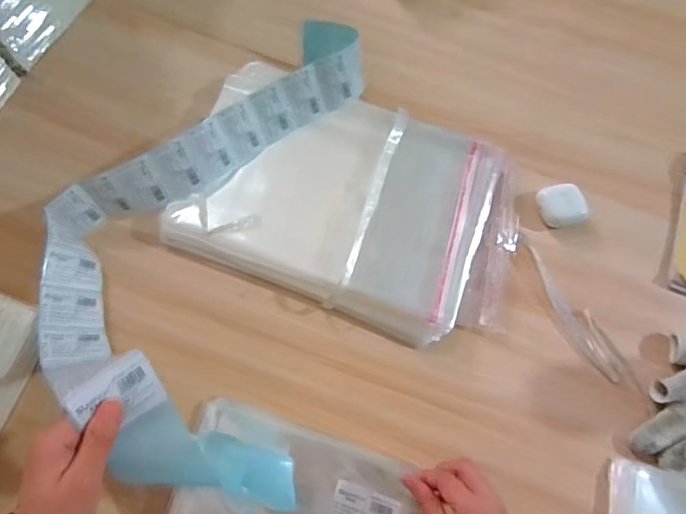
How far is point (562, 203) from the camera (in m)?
0.538
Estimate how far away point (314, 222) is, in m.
0.526
